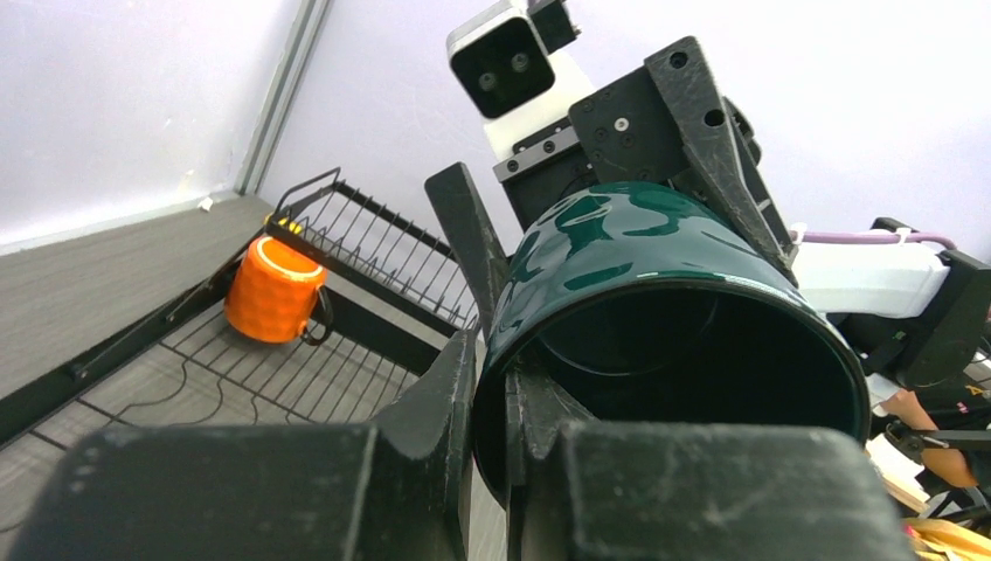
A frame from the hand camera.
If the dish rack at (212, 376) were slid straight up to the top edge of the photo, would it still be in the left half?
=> Yes.
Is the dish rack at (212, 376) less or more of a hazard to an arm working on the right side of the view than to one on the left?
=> Less.
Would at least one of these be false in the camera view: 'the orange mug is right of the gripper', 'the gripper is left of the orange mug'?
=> Yes.
